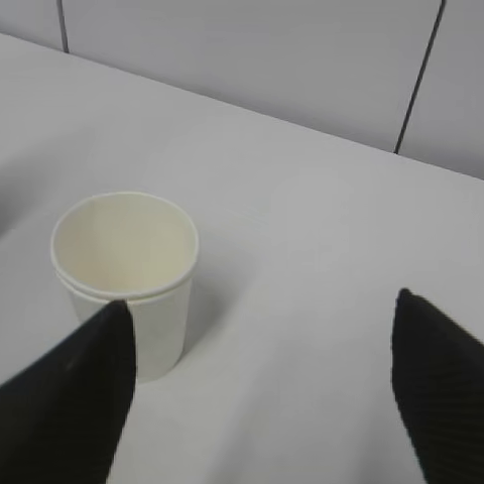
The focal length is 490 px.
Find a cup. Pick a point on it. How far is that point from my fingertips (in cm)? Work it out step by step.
Where the fingertips would meet: pixel (264, 326), depth: about 12.1 cm
Cup: pixel (127, 246), depth: about 28.2 cm
Forward = object depth - fingertip depth = 28.2 - 12.1 = 16.1 cm
Right of the fingertips: about -8.0 cm
Down from the fingertips: about -1.2 cm
Distance = sqrt(forward^2 + right^2 + down^2) = sqrt(16.1^2 + (-8.0)^2 + (-1.2)^2) = 18.0 cm
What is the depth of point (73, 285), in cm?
21.9
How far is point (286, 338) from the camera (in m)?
0.315
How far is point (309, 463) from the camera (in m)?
0.257
